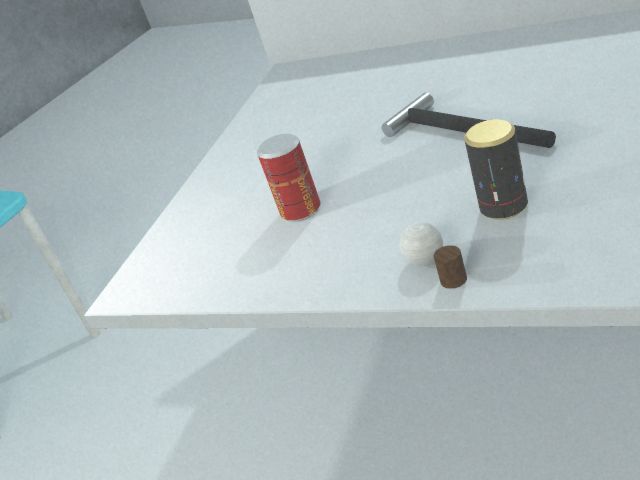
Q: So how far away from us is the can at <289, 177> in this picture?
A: Maybe 122 centimetres.
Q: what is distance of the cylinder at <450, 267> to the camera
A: The depth is 101 centimetres.
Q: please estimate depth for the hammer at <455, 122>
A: Estimated at 133 centimetres.
